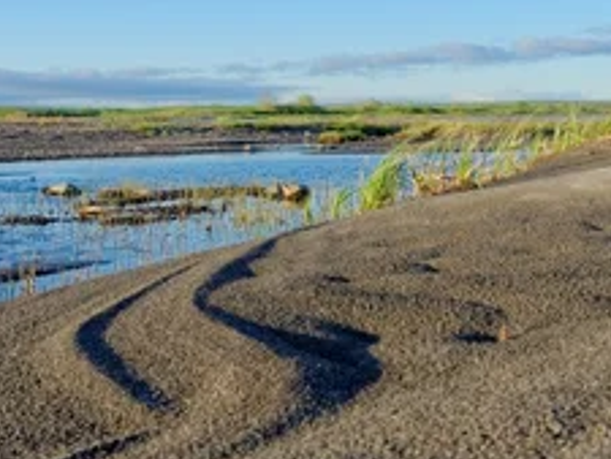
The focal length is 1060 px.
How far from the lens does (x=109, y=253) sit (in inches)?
433

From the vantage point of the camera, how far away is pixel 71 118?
6108 cm

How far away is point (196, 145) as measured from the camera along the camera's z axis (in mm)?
34511

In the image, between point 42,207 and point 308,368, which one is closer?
point 308,368

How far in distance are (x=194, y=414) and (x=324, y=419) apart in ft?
1.30

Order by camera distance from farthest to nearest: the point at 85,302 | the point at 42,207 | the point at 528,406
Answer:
the point at 42,207 > the point at 85,302 > the point at 528,406

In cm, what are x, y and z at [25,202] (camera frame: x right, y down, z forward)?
(-422, -45, 1711)

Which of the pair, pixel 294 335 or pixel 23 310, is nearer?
pixel 294 335

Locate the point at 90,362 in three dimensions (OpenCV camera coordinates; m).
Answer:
(-0.71, 0.44, 3.80)

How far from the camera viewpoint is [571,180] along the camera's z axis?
7868mm

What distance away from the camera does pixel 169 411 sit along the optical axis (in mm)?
3175

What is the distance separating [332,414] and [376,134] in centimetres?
3826

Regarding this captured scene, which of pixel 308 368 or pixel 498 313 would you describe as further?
pixel 498 313

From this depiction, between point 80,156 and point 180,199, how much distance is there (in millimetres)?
14944

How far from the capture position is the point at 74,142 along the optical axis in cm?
3666

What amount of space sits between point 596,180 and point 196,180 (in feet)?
47.7

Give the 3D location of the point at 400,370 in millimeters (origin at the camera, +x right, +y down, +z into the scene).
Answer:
(304, 444, 3397)

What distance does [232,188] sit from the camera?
17.7 meters

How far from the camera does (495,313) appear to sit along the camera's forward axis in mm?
4160

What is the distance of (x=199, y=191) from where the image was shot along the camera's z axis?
17.7 metres

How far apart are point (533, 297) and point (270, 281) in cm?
128

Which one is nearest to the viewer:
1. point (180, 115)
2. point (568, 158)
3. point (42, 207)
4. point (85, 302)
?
point (85, 302)

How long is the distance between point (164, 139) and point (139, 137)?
7.80ft
